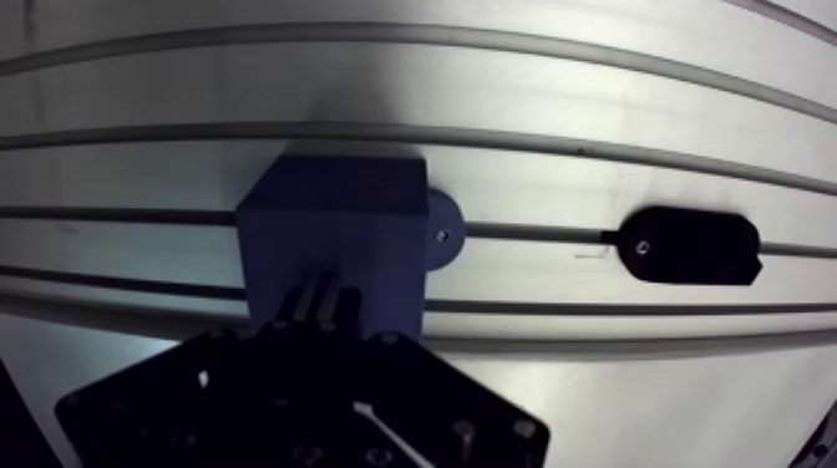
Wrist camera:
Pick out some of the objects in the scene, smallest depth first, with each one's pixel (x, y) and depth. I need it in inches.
- black plastic part: [288, 393]; 4.1 in
- black plastic part: [657, 244]; 9.6 in

